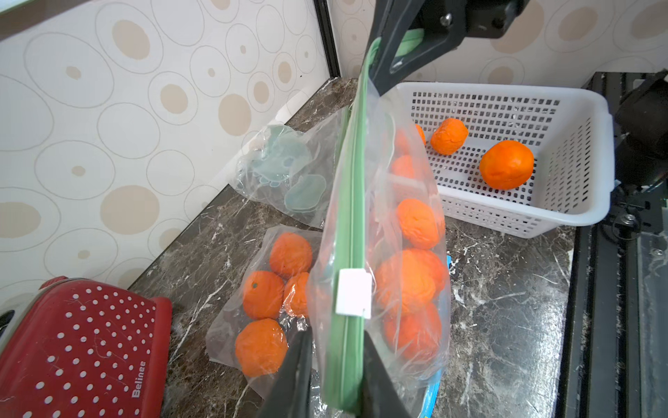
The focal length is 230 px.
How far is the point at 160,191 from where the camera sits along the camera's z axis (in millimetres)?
557

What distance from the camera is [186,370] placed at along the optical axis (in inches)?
15.01

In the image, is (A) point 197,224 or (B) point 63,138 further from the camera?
(A) point 197,224

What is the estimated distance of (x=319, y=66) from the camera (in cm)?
85.8

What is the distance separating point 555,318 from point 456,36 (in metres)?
0.349

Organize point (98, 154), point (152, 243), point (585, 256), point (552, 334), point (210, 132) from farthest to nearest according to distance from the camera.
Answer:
point (210, 132) → point (152, 243) → point (98, 154) → point (585, 256) → point (552, 334)

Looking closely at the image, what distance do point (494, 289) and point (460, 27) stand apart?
1.066 ft

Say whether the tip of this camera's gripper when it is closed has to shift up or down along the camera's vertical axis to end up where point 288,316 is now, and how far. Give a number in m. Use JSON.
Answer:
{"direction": "down", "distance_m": 0.104}

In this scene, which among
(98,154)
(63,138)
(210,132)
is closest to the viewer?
(63,138)

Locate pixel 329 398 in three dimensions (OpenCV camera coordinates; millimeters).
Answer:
(0, 53, 69)

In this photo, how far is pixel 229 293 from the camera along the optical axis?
17.52 inches

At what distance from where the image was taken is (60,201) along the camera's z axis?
42.6 centimetres

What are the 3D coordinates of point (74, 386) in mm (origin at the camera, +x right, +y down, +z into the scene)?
(-296, 192, 268)

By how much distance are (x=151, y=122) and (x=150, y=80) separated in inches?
3.12

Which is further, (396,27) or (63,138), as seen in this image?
(63,138)

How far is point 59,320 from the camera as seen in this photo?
11.09 inches

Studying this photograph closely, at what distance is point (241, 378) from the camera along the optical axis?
354 mm

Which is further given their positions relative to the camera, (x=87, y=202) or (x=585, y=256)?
(x=87, y=202)

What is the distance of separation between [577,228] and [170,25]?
2.705 feet

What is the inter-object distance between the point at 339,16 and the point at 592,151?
754mm

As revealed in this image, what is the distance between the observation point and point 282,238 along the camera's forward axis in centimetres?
40.1

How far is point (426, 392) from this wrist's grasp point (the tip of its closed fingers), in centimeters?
27.8

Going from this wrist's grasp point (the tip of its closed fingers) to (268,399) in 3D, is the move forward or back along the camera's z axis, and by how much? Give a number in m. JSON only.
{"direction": "back", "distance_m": 0.033}

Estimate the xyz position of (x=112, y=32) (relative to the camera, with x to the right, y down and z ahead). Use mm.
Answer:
(-397, -299, 423)

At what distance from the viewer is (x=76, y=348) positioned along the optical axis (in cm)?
28.4

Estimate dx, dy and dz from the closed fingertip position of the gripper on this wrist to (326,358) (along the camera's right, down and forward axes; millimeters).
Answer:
(-2, -4, -19)

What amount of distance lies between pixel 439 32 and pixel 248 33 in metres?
0.637
